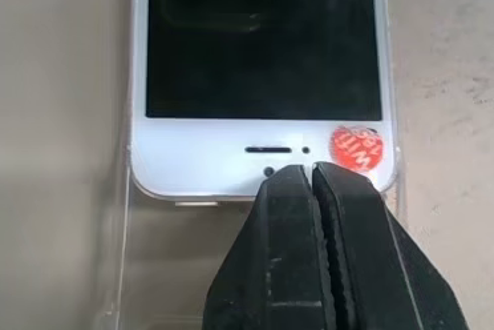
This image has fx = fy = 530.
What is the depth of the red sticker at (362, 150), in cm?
10.8
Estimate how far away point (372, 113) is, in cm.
11.1
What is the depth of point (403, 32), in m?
0.132
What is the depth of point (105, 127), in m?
0.117
